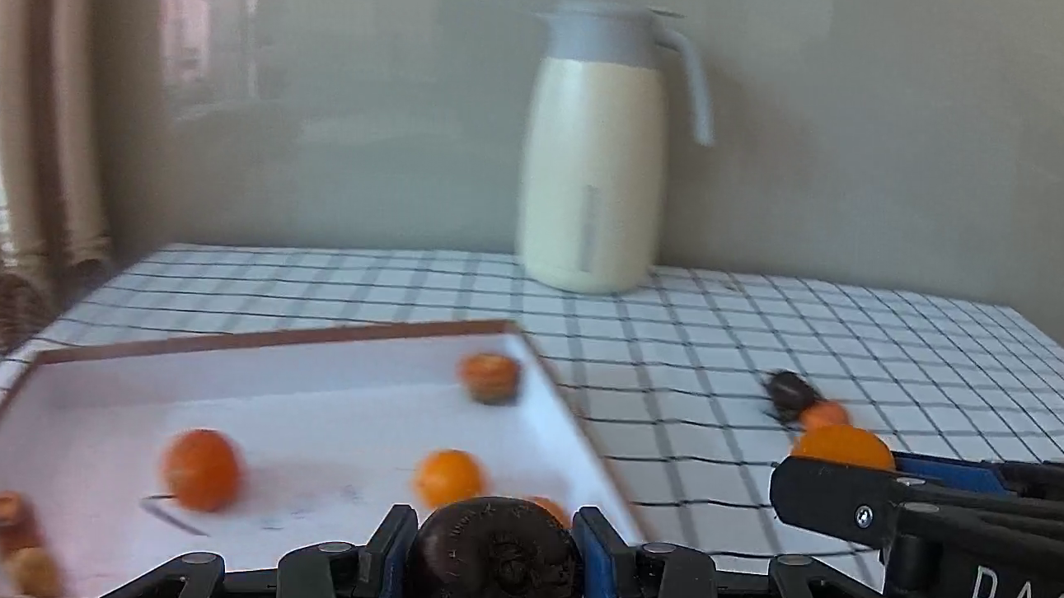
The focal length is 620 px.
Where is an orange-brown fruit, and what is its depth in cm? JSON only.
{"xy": [489, 375], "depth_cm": 38.0}
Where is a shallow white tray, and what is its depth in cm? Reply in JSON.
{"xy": [86, 365], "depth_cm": 33.8}
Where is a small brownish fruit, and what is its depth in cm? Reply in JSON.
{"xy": [9, 511], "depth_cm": 22.5}
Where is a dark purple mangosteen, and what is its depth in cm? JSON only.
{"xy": [495, 587], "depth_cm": 11.7}
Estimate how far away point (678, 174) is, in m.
0.624
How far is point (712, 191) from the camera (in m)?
0.630
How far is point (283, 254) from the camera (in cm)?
63.4
